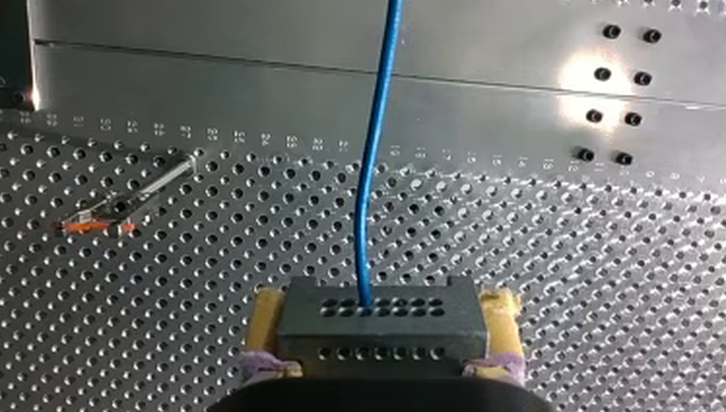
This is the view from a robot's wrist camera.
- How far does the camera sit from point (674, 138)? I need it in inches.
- 16.7 in
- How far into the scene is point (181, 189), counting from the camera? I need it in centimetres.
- 44.0 cm
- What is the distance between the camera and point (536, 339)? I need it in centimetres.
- 49.1 cm
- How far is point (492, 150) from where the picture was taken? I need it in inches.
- 16.9 in
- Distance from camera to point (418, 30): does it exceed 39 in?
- nope
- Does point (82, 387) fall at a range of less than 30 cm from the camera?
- nope
